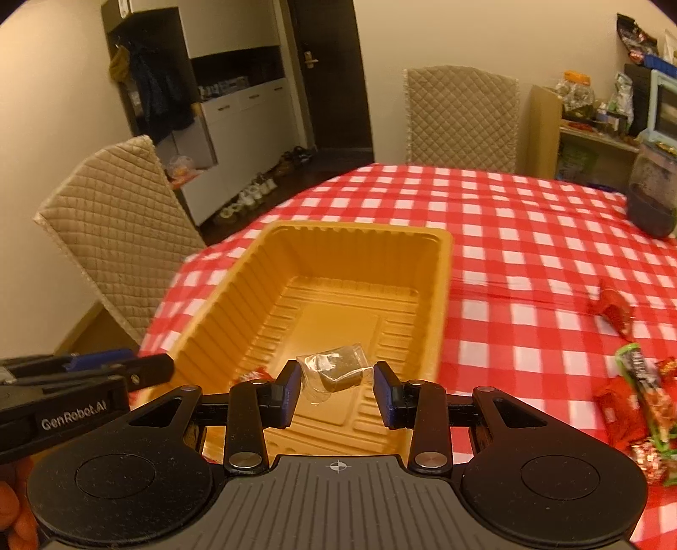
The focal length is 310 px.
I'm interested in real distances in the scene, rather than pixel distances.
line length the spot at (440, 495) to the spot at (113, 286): 87.5 centimetres
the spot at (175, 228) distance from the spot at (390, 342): 83.8 centimetres
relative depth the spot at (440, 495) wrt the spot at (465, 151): -97.9 centimetres
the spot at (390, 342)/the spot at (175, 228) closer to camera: the spot at (390, 342)
